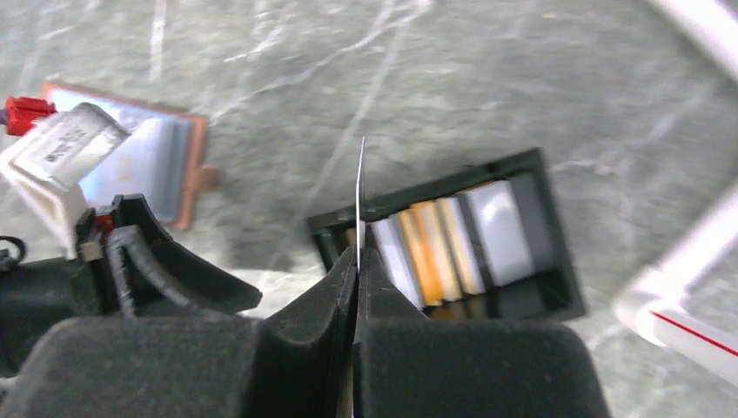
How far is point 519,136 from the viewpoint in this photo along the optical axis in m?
0.318

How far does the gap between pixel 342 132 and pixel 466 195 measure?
0.120 meters

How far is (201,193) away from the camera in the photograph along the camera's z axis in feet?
1.144

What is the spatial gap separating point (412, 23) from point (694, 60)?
22.8 centimetres

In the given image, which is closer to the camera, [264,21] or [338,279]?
[338,279]

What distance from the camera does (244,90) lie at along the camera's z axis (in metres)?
0.334

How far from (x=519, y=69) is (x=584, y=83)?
54 mm

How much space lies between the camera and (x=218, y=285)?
28.5cm

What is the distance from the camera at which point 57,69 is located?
347 mm

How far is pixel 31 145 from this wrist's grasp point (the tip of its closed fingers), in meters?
0.161

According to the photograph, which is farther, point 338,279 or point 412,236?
point 412,236

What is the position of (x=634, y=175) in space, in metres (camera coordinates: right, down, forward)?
(0.217, -0.027, 0.314)

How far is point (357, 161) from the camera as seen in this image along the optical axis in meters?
0.333

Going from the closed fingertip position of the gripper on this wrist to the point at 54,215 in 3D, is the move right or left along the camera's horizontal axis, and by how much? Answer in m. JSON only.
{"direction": "left", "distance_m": 0.150}

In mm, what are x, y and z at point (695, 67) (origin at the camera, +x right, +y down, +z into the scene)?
(257, -112, 300)

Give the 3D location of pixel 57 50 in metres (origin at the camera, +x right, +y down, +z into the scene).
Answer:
(-0.294, -0.144, 0.345)

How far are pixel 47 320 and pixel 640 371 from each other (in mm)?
435

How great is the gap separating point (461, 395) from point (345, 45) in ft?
1.090

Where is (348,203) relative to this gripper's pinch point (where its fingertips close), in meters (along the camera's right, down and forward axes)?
(-0.019, -0.022, 0.189)

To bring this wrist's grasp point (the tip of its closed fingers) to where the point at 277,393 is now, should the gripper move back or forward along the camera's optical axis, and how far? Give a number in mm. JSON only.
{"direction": "back", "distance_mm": 109}

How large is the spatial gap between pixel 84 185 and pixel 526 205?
0.400 m

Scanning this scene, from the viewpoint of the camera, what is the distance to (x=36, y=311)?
0.186m

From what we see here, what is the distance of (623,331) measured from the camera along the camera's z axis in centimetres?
32.9

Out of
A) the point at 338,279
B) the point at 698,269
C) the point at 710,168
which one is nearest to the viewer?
the point at 338,279

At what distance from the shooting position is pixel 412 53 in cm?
31.8

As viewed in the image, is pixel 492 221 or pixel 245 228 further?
pixel 245 228

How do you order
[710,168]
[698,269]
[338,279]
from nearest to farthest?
[338,279] → [698,269] → [710,168]
